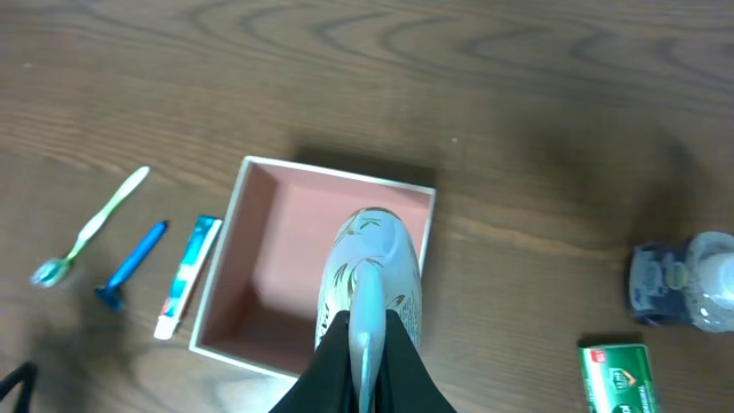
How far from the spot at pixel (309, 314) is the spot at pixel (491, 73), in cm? approximately 36.2 cm
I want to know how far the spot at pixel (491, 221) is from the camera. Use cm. approximately 41.8 cm
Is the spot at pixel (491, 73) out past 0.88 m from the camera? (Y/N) N
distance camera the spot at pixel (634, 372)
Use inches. approximately 13.5 in
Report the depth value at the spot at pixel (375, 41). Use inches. approximately 19.2 in
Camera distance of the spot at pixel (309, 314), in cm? approximately 41.8 cm
